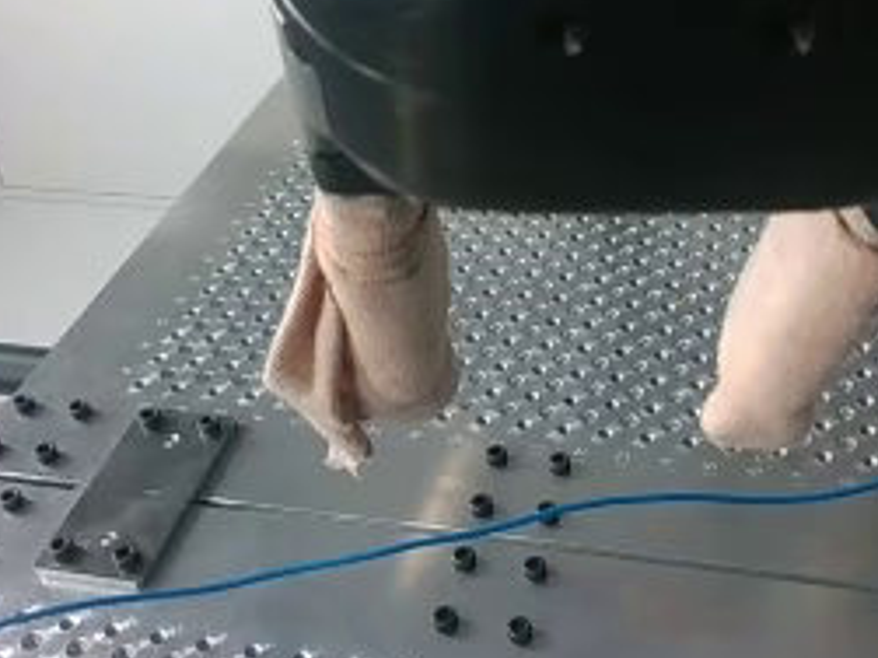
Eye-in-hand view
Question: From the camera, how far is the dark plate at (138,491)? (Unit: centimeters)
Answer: I'd estimate 48 cm.

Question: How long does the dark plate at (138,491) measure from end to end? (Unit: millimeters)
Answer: Looks like 98 mm.

